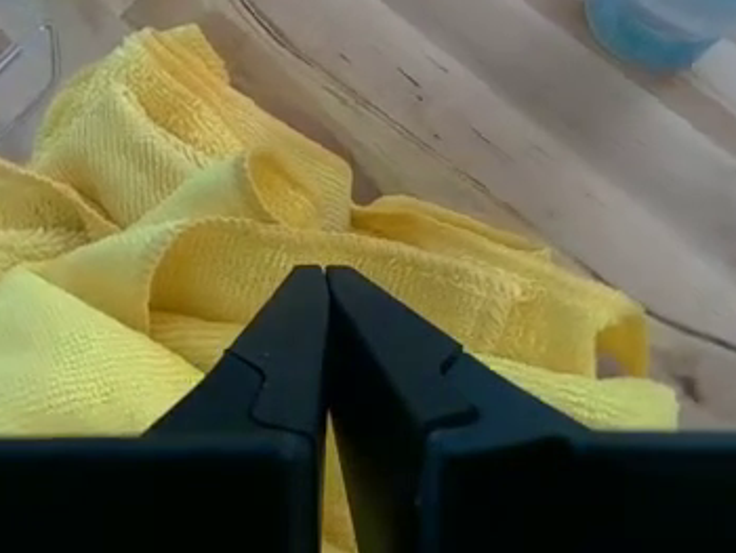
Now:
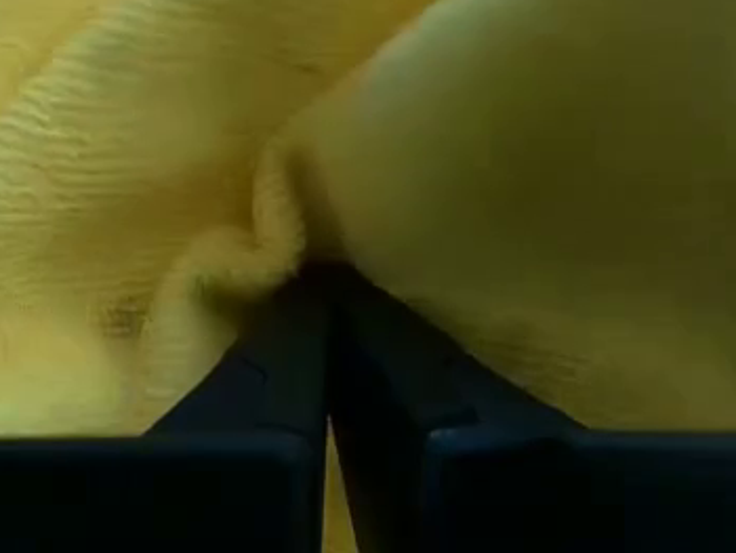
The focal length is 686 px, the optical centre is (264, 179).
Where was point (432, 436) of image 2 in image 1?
on the gripper
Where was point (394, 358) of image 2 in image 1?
on the gripper
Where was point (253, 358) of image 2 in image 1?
on the gripper
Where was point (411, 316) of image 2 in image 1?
on the gripper
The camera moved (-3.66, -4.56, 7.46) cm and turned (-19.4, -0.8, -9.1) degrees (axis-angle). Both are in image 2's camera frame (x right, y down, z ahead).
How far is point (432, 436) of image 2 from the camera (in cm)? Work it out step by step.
Same point in image 1: it moves with the camera, so can't triangulate
Depth: about 5.8 cm
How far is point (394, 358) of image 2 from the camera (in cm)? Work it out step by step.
Same point in image 1: it moves with the camera, so can't triangulate
Depth: about 7.3 cm
